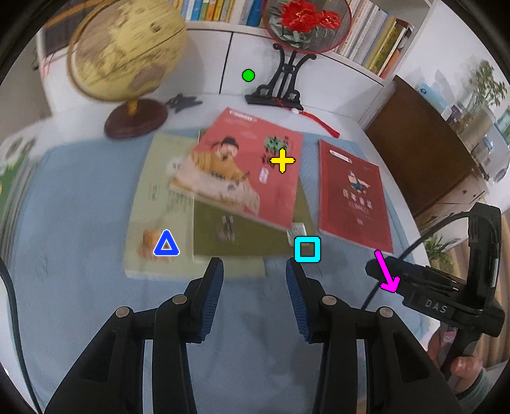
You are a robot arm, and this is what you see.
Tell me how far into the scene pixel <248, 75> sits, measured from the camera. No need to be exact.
Somewhere near 39 centimeters.
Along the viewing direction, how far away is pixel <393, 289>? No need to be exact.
Looks like 26 centimeters.
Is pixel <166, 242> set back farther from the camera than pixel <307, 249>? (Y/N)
N.
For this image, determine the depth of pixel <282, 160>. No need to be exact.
It's roughly 31 centimeters from the lens.
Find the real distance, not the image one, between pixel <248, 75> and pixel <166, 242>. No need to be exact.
41 centimeters
